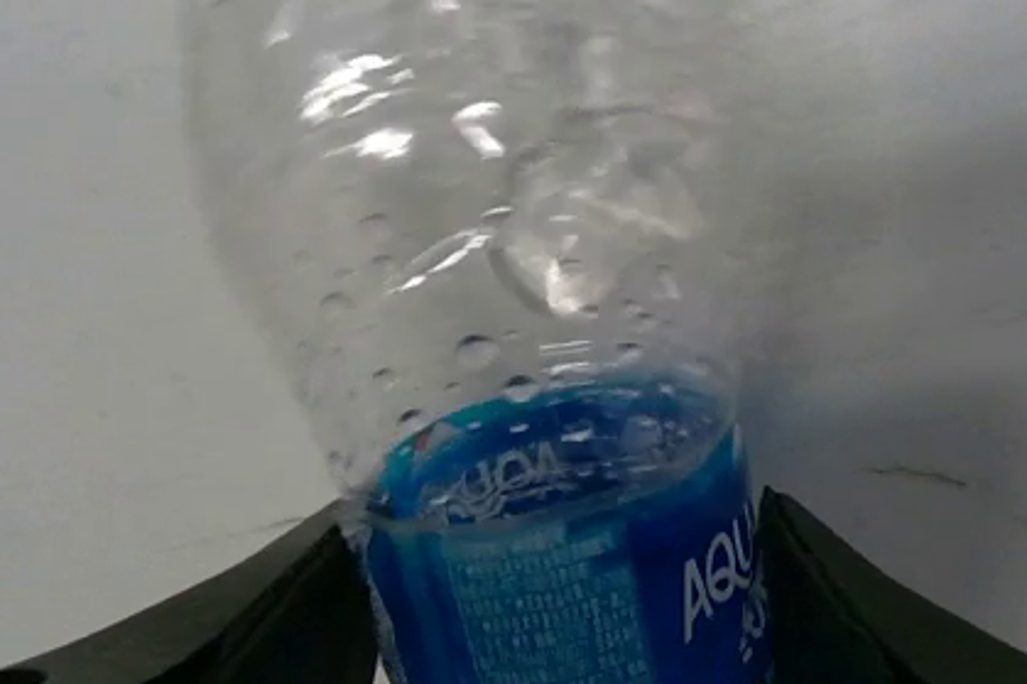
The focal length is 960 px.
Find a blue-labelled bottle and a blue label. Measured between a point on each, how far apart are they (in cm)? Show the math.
Blue-labelled bottle: pixel (457, 18), depth ~ 14.2 cm
Blue label: pixel (564, 565), depth ~ 10.9 cm
Difference across the image ~ 7.8 cm
Depth difference = 14.2 - 10.9 = 3.3 cm
Straight-line distance = sqrt(difference across the image**2 + depth difference**2) = sqrt(7.8**2 + 3.3**2) = 8.5 cm
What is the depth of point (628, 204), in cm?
14.6
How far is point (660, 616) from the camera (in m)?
0.113
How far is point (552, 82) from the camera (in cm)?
14.2
